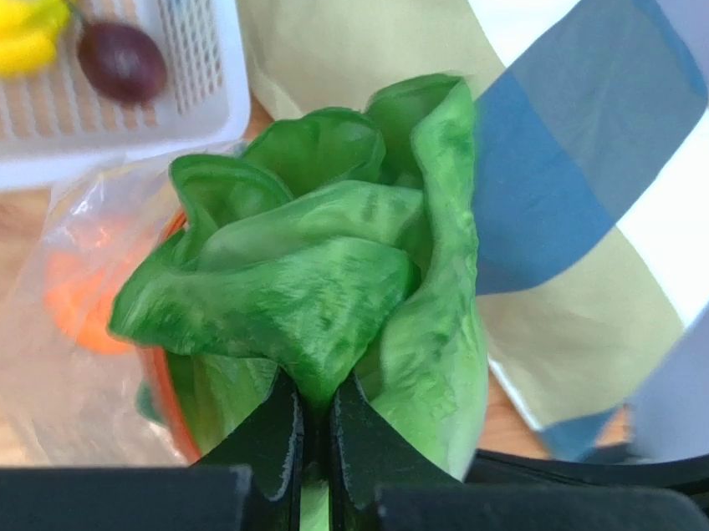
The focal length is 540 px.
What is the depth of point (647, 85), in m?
0.43
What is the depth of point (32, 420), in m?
0.42
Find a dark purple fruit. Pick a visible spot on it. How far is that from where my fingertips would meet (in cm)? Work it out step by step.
Where the fingertips would meet: at (320, 369), depth ≈ 14.9 cm
Dark purple fruit: at (119, 55), depth ≈ 38.2 cm
Ahead = object depth - fingertip depth = 38.2 - 14.9 = 23.3 cm
Right of the fingertips ≈ -14.3 cm
Down from the fingertips ≈ -19.2 cm
Distance = √(ahead² + right² + down²) = √(23.3² + (-14.3)² + (-19.2)²) = 33.4 cm
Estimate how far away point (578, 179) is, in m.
0.43
